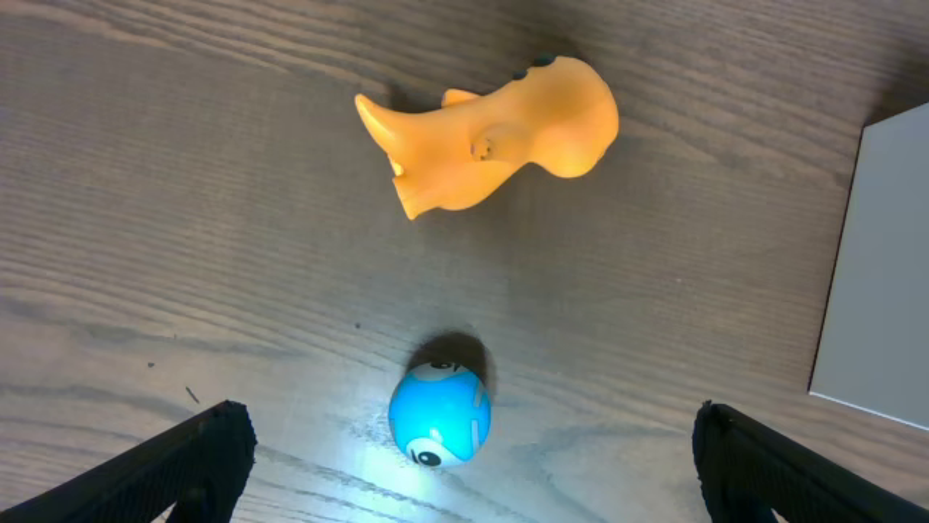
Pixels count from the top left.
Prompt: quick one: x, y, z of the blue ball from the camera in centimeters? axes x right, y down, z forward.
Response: (-1.5, 7.4, 25.2)

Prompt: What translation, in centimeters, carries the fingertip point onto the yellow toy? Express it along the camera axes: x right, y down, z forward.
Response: (4.2, -11.0, 16.2)

